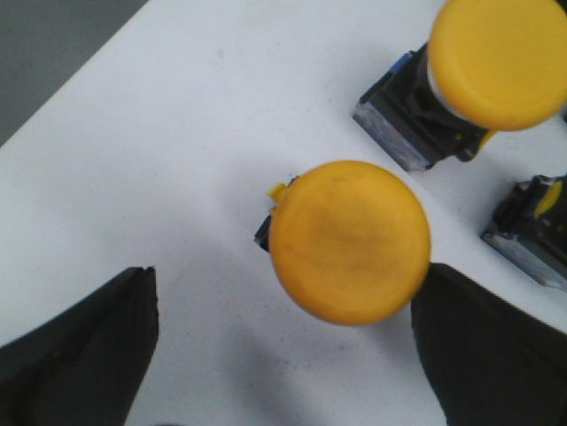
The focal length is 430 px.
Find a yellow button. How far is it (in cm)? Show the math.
Location: (349, 230)
Edges: (349, 161), (349, 324)
Apparent size = 324 - 161 = 163 px
Physical size ≈ 3.7 cm
Distance from the camera = focal length * physical size / apparent size = 430 * 3.7 / 163 = 9.8 cm
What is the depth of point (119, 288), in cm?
9.7
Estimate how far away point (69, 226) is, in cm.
16.6
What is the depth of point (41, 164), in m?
0.167
